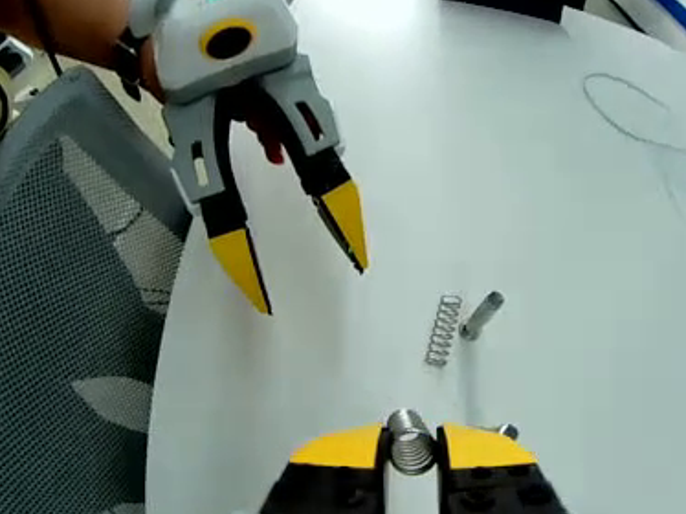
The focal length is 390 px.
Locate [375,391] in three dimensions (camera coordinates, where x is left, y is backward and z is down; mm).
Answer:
(-19, -248, 90)

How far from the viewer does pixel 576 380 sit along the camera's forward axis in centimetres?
24.3

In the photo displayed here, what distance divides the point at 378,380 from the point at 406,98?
11.65 inches

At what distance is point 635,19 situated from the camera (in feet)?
6.725

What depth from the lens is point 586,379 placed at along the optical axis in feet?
0.795

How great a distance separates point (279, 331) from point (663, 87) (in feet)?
2.340

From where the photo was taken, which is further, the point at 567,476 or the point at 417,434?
the point at 567,476

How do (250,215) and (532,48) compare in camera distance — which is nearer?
(250,215)

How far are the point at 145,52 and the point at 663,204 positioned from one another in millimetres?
517

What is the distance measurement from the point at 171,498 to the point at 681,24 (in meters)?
3.329

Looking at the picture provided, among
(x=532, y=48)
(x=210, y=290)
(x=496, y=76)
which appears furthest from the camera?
(x=532, y=48)

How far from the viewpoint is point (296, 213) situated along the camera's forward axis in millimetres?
318

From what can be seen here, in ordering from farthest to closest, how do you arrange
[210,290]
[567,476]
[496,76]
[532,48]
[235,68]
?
[532,48] > [496,76] > [210,290] > [567,476] > [235,68]

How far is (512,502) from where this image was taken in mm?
60

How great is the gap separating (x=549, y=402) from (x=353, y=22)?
1.718 ft

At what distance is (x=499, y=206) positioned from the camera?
32.1cm

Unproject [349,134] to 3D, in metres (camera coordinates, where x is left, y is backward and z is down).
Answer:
(-0.004, -0.363, -0.118)

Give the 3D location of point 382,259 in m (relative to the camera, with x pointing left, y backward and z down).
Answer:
(-0.030, -0.296, 0.002)

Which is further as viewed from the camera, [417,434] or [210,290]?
[210,290]

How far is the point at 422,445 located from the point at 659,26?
337.5cm

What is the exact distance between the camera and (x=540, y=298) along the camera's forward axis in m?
0.277

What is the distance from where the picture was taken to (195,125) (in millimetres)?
195

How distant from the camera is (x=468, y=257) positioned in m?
0.296
